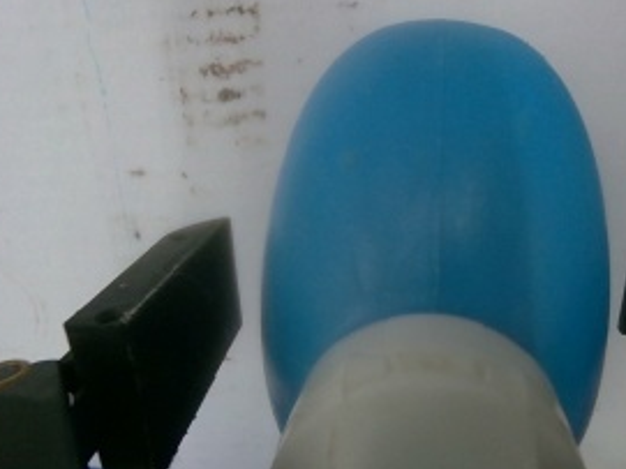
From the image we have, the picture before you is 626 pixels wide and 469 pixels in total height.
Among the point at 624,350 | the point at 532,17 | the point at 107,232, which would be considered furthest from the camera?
the point at 107,232

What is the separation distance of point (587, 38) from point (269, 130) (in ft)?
0.46

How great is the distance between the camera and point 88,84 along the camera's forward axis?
0.24 meters

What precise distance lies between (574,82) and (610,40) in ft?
0.07

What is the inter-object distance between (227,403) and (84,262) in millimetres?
106

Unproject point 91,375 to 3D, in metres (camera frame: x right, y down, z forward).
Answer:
(-0.030, 0.020, 0.075)

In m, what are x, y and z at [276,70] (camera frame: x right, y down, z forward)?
(-0.015, -0.071, 0.222)

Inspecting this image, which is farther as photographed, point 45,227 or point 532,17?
point 45,227

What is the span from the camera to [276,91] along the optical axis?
22.5cm

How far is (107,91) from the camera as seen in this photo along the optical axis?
242 millimetres

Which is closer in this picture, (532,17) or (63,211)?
(532,17)

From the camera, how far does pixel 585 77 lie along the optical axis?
19.4 centimetres

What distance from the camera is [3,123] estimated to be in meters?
0.26

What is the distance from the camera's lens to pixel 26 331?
299 mm

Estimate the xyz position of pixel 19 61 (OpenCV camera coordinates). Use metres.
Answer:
(-0.132, -0.079, 0.247)

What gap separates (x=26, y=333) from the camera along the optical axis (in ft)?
0.98

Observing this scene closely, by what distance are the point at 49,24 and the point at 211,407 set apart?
20.5 centimetres

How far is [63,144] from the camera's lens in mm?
256

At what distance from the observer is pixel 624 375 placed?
0.756ft

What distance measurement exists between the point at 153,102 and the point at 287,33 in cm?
7.0

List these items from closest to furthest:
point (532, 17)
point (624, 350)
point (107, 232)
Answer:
point (532, 17) → point (624, 350) → point (107, 232)

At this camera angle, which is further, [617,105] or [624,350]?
[624,350]

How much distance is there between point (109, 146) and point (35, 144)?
1.49 inches
